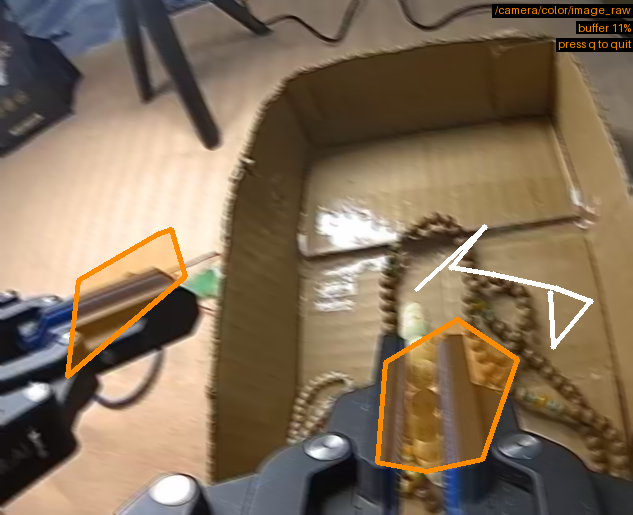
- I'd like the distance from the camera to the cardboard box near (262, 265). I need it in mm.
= 248
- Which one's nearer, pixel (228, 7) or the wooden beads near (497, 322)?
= wooden beads near (497, 322)
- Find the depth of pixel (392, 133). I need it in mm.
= 298
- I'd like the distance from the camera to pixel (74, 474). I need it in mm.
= 275
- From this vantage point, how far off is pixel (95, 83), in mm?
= 494
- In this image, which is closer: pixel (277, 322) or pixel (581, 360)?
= pixel (581, 360)
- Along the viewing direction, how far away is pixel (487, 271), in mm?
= 240
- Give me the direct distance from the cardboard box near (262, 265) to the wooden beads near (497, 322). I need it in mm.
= 117
